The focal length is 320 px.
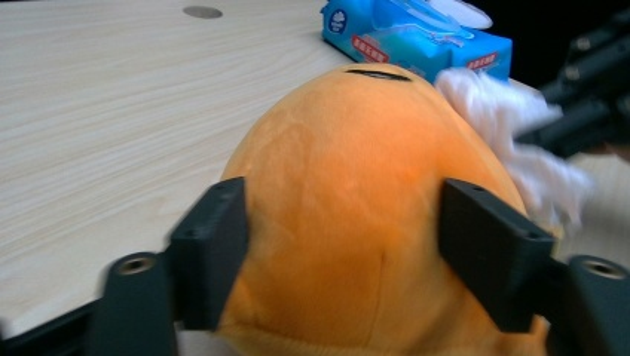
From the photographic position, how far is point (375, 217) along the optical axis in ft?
0.290

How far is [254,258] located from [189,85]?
23.3cm

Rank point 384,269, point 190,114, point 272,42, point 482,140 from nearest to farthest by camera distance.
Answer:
point 384,269 → point 482,140 → point 190,114 → point 272,42

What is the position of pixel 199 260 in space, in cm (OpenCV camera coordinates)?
(-2.2, 1.6, 6.2)

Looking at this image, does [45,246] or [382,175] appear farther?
[45,246]

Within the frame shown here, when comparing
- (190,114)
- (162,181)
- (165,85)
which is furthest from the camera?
(165,85)

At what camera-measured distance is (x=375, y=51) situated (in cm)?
34.4

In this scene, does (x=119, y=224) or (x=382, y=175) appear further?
(x=119, y=224)

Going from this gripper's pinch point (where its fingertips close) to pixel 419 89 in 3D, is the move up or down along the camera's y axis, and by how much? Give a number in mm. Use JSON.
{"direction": "up", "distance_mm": 37}

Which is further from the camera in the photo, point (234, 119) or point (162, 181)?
point (234, 119)

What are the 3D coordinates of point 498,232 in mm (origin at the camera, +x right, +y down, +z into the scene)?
(41, 12, 70)

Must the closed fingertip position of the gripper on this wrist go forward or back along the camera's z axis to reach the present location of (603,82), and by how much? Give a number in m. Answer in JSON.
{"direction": "forward", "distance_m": 0.020}

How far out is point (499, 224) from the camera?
0.070 m

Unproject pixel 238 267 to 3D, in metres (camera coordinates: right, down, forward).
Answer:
(-0.019, 0.023, 0.083)

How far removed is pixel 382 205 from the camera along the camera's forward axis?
0.090 metres

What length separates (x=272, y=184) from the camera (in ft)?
0.312

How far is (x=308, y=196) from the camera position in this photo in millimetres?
91

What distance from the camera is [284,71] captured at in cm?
33.0

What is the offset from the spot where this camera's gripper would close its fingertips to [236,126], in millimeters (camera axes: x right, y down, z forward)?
(-69, -45, 134)

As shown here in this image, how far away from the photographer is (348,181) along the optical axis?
3.56 inches

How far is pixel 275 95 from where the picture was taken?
29.2 centimetres

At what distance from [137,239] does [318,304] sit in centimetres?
11.7

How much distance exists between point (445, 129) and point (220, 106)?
8.13 inches

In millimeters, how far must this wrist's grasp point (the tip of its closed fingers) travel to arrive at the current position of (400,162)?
26

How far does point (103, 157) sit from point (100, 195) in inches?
1.29

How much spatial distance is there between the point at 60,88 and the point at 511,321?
0.310m
